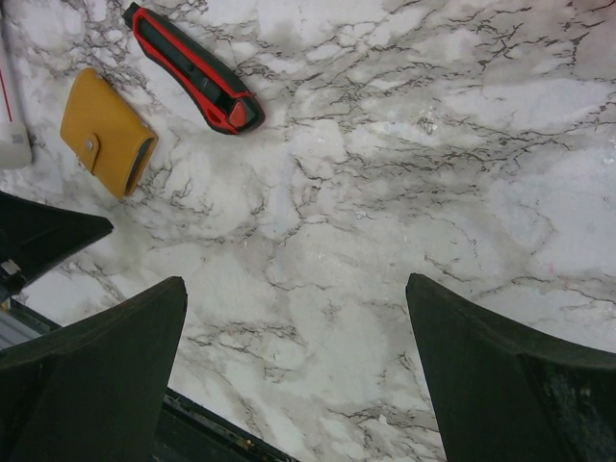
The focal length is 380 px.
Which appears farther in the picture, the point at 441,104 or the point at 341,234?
the point at 341,234

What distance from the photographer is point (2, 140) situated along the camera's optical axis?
41.2cm

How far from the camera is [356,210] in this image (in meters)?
0.253

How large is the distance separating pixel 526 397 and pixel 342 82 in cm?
21.9

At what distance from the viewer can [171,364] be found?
131 millimetres

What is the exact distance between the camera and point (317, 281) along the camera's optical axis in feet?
0.909

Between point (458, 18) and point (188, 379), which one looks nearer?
point (458, 18)

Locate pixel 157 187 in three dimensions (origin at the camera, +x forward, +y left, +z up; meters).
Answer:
(0.346, 0.141, 0.042)

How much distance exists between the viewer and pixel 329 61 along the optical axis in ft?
0.805

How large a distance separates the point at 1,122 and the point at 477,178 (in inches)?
19.40

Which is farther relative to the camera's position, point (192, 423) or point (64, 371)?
point (192, 423)

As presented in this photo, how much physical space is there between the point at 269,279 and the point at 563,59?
0.756 ft

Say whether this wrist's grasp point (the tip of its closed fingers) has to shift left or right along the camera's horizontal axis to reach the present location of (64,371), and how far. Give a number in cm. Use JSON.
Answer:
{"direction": "left", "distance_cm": 4.3}

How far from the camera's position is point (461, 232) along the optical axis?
0.222m

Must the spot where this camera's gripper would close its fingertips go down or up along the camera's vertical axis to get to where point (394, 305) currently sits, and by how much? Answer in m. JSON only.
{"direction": "down", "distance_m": 0.028}

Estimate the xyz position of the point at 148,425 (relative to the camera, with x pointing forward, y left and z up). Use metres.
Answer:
(0.112, 0.048, -0.058)

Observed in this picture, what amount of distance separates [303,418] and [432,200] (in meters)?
0.202

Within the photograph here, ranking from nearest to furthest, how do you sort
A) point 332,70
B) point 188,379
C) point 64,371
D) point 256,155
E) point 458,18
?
point 64,371, point 458,18, point 332,70, point 256,155, point 188,379

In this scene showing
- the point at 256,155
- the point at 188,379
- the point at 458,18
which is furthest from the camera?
the point at 188,379

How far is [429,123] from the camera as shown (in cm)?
22.1

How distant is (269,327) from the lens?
30.6cm

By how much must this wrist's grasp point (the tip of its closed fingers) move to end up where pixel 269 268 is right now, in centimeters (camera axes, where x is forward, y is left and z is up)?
(14.8, 2.7, -0.8)

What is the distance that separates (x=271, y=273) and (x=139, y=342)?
191 millimetres

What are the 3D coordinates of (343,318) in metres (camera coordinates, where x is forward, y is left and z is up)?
(0.271, -0.023, -0.061)

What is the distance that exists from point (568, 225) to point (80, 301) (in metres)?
0.486

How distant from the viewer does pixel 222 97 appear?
0.271 m

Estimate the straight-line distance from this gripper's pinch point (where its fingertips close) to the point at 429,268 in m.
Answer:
0.117
